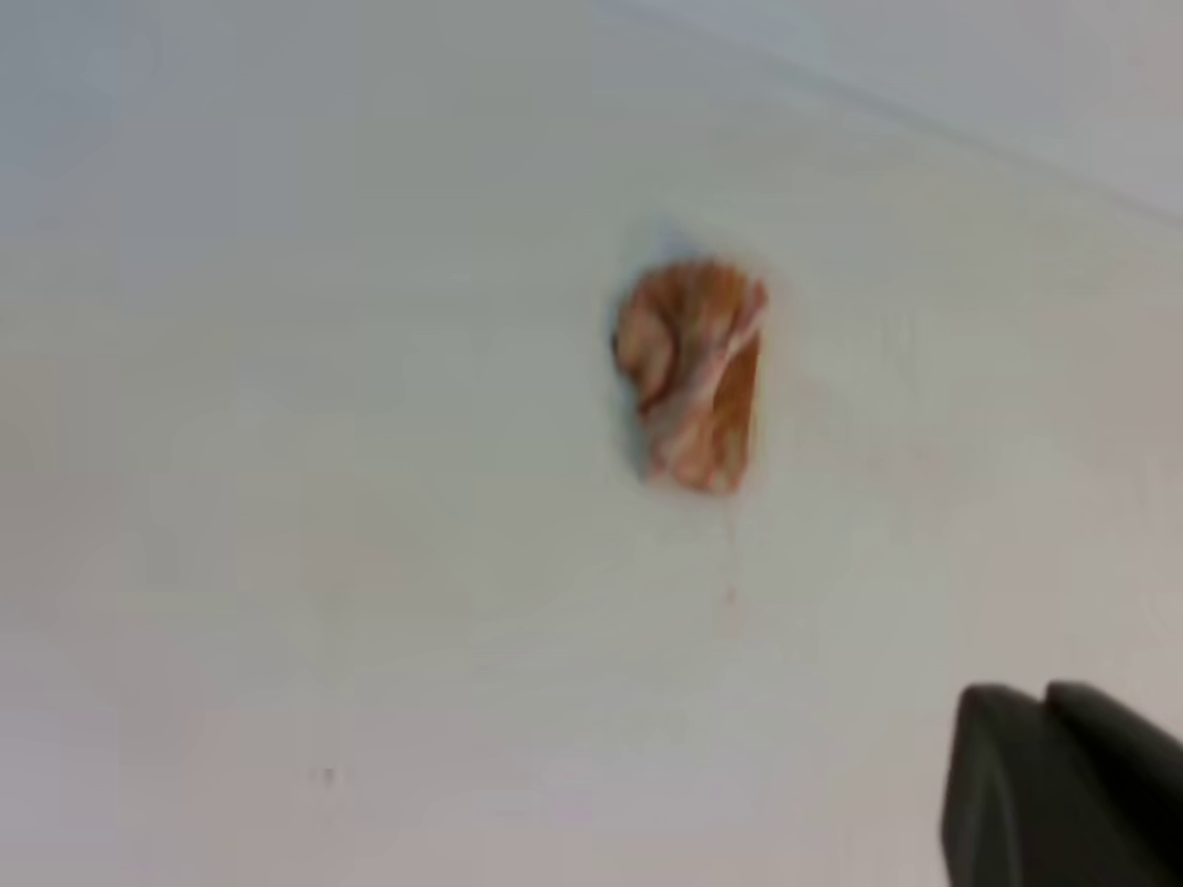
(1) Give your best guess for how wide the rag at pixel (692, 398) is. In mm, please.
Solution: 63 mm
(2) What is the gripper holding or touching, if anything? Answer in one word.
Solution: Nothing
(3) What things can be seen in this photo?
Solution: A crumpled reddish-brown item that looks like cloth, a pale surface with a few small marks, and dark gripper tips.
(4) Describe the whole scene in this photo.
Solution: A crumpled reddish-brown item that looks like a piece of cloth sits on a plain, pale grey surface. The dark tips of the gripper show in the bottom right corner. The picture is blurry, and the surface is mostly bare apart from a few small marks.
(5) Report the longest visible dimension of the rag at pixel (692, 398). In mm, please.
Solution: 102 mm
